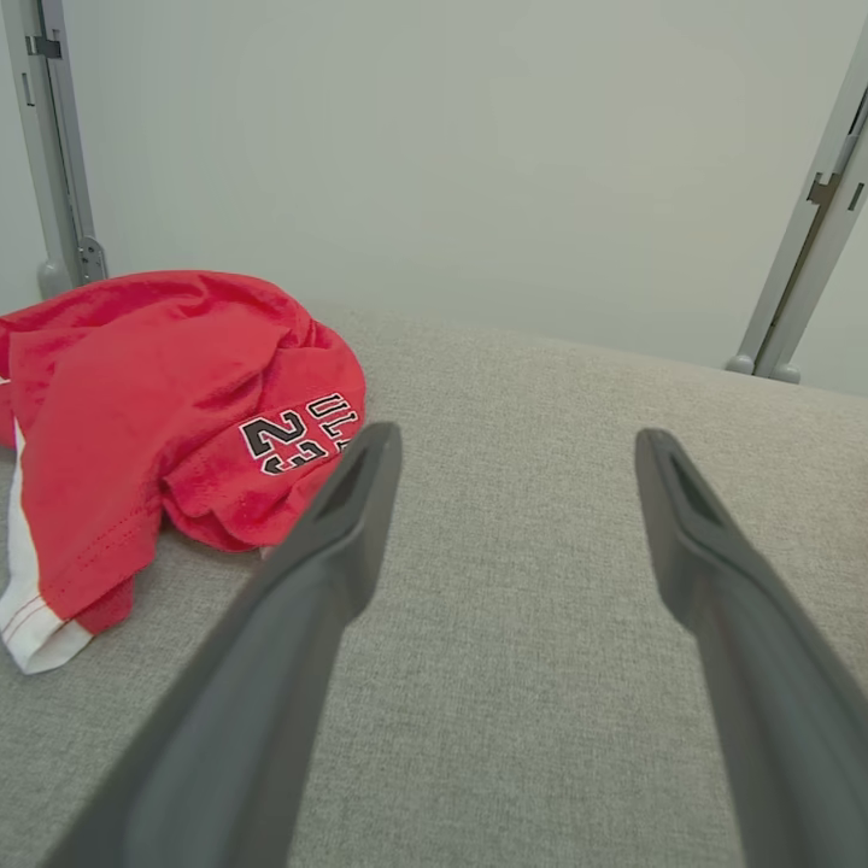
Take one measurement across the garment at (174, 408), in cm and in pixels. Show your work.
True size ≈ 17.9 cm
Endpoints: (8, 502), (323, 325)
Apparent size = √((323 - 8)² + (502 - 325)²) = 361 px
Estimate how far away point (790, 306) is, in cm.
81.6
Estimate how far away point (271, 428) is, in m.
0.281
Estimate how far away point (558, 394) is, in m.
0.390
